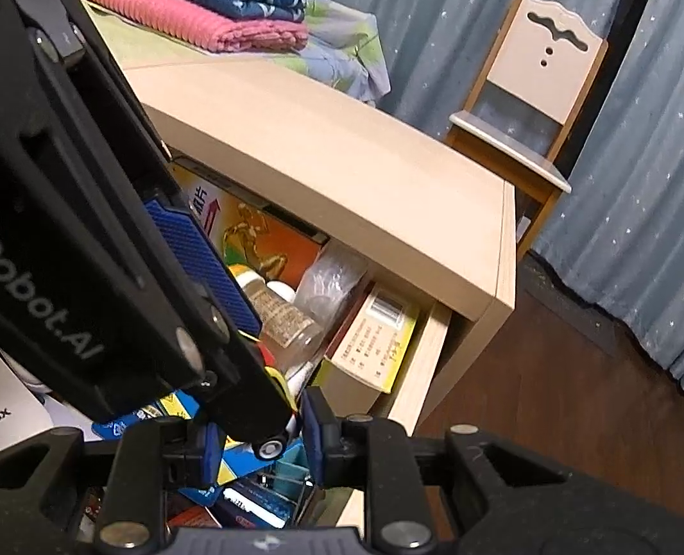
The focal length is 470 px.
Input: Which is the more distant of pixel [576, 293] and pixel [550, 474]?
Output: pixel [576, 293]
Input: Which is the more distant of pixel [211, 176] and pixel [658, 233]?
Output: pixel [658, 233]
Input: Which is the more distant of pixel [580, 100] and pixel [428, 180]?
Output: pixel [580, 100]
